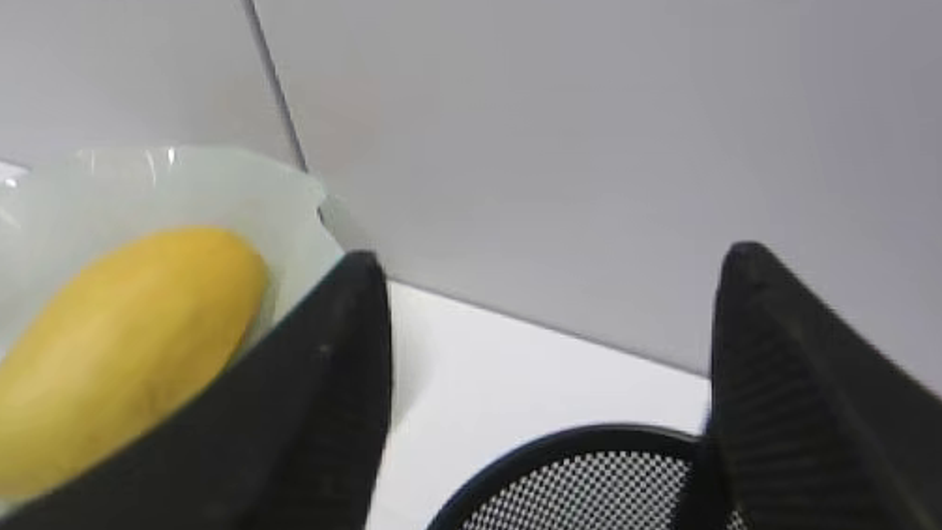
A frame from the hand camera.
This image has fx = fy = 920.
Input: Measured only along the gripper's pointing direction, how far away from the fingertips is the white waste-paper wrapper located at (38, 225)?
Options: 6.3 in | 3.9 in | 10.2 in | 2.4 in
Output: 10.2 in
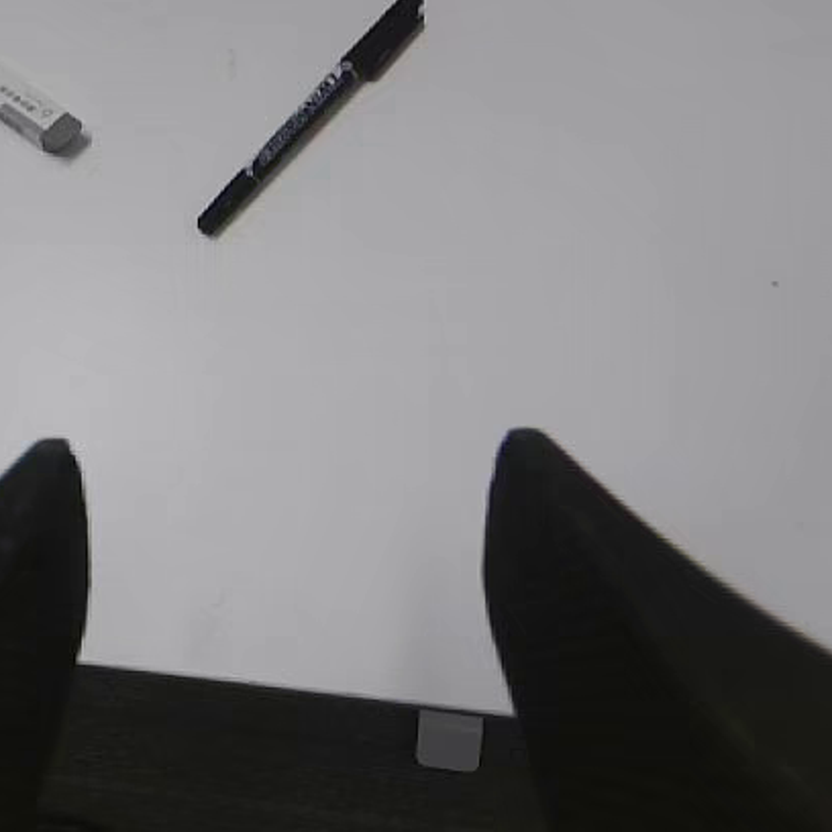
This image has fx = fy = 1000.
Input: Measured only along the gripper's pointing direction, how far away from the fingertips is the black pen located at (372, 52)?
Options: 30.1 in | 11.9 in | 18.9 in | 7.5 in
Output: 11.9 in
